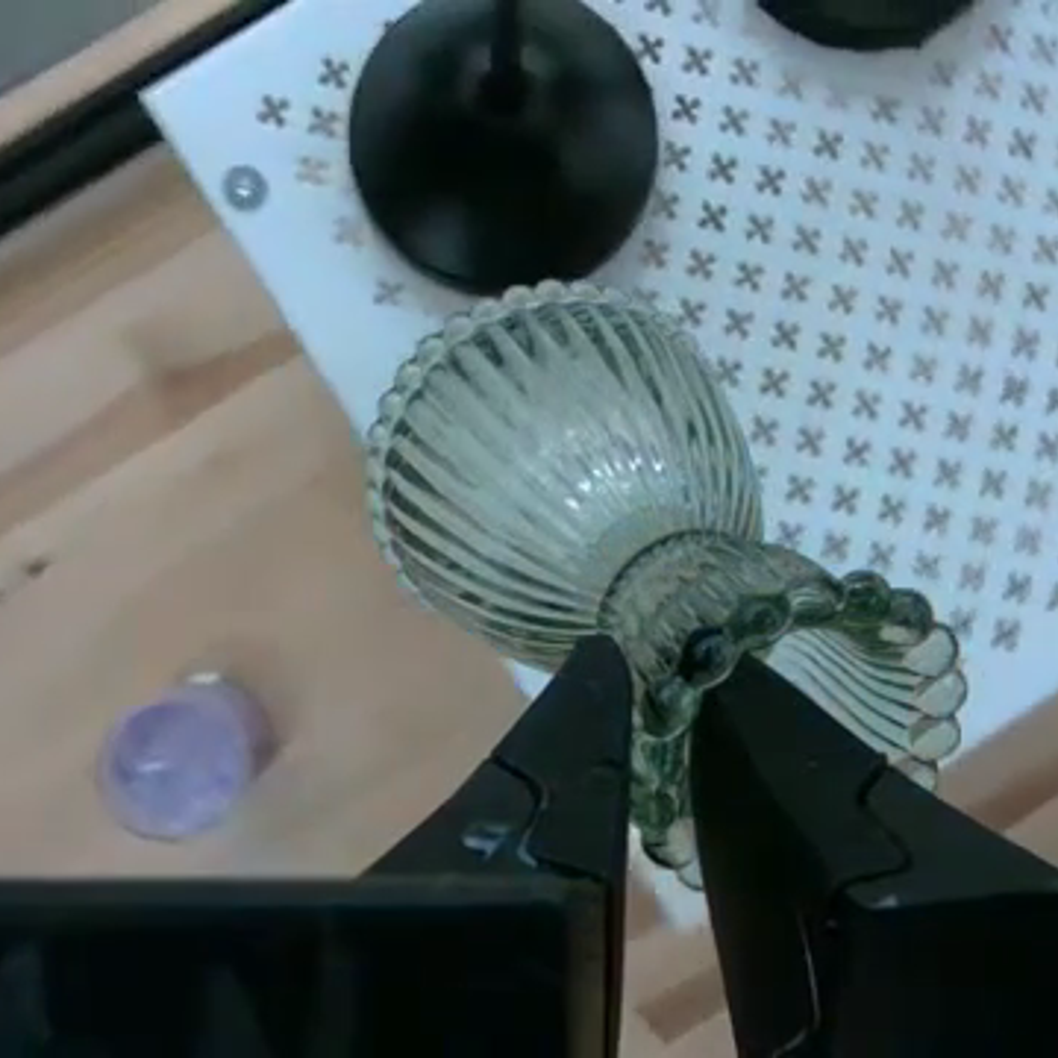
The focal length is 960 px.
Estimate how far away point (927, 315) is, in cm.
22.6
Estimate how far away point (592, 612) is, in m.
0.130
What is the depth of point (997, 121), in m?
0.227
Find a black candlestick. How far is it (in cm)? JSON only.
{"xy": [506, 127], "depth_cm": 20.6}
